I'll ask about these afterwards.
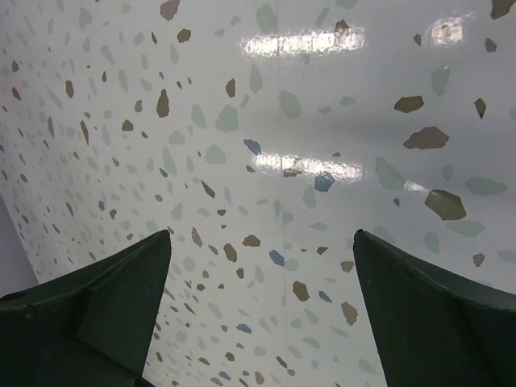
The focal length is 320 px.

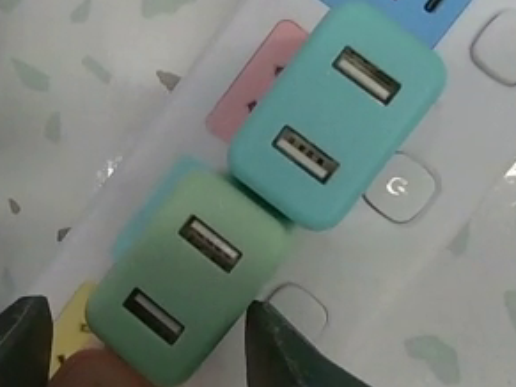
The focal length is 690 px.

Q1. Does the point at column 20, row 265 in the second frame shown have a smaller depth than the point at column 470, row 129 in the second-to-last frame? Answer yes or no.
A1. No.

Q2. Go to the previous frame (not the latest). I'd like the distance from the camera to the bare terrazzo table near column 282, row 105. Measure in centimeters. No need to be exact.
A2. Roughly 20 cm.

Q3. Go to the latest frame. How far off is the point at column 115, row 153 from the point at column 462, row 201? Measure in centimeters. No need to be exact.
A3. Roughly 10 cm.

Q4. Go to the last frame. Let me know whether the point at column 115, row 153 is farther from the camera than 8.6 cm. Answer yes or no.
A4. Yes.

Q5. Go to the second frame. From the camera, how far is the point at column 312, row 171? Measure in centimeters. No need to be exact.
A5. Roughly 13 cm.

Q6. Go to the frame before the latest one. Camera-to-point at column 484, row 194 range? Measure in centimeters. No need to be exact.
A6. Roughly 16 cm.

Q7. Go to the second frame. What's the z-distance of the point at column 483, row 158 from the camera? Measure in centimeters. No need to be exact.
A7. Roughly 17 cm.

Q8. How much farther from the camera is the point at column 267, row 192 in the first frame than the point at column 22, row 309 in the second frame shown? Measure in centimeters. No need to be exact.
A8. 11 cm.

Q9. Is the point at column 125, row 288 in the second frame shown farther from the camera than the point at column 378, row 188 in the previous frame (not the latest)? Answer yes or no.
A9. No.

